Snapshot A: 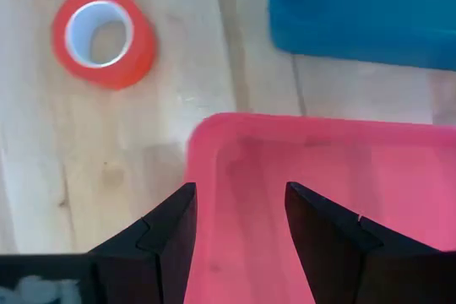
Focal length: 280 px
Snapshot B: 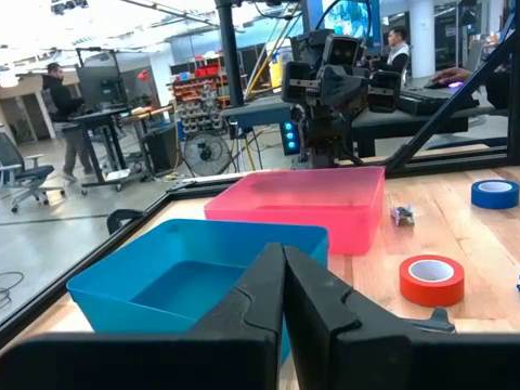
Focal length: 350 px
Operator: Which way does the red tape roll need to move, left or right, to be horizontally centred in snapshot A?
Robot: right
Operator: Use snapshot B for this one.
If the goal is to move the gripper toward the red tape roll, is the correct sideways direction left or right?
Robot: right
